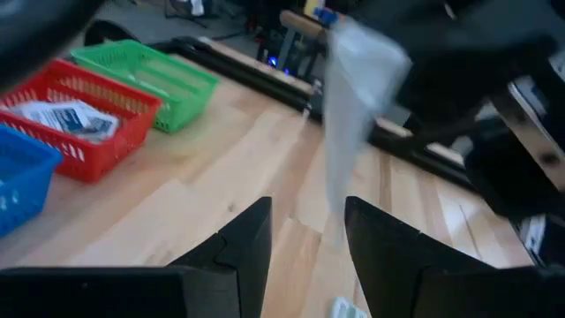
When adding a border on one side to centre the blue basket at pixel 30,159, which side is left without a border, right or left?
right
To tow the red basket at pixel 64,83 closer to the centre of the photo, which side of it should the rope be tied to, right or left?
right
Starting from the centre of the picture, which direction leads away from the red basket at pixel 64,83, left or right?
right
